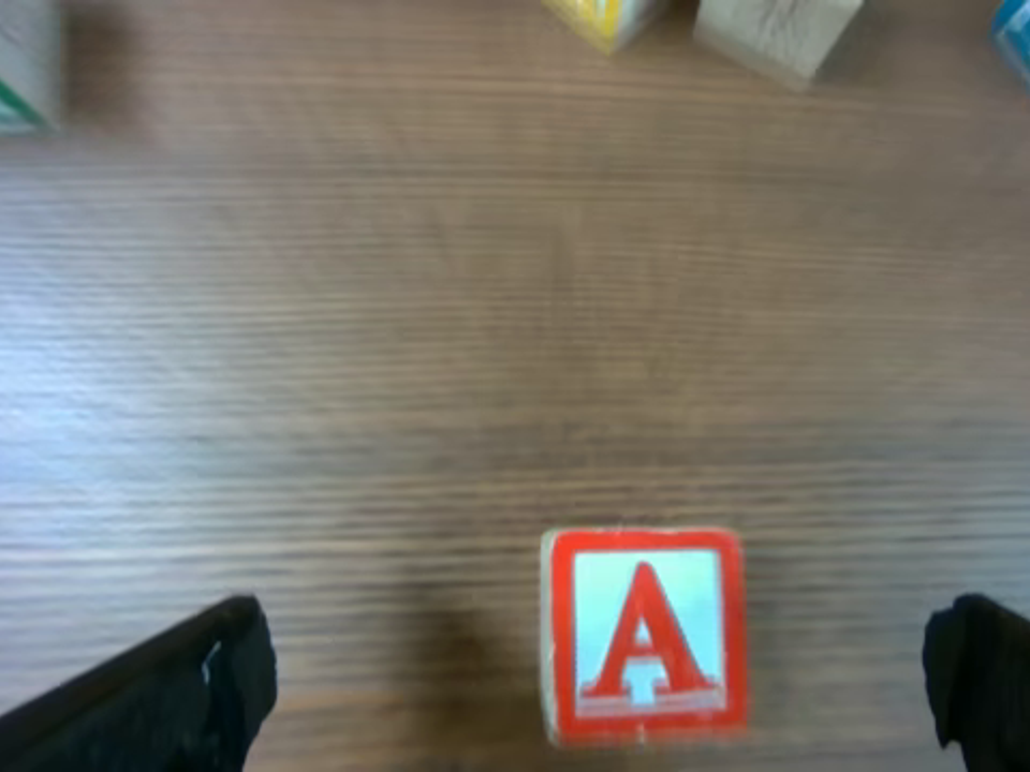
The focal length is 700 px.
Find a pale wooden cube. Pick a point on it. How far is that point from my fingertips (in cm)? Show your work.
Where the fingertips would meet: at (605, 633), depth ≈ 9.5 cm
Pale wooden cube: at (777, 35), depth ≈ 15.3 cm
Forward = object depth − fingertip depth = 15.3 − 9.5 = 5.8 cm
Right of the fingertips ≈ 3.7 cm
Down from the fingertips ≈ -11.2 cm
Distance = √(forward² + right² + down²) = √(5.8² + 3.7² + (-11.2)²) = 13.1 cm
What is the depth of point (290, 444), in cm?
13.2
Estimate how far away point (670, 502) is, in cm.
13.9
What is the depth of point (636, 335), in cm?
14.5
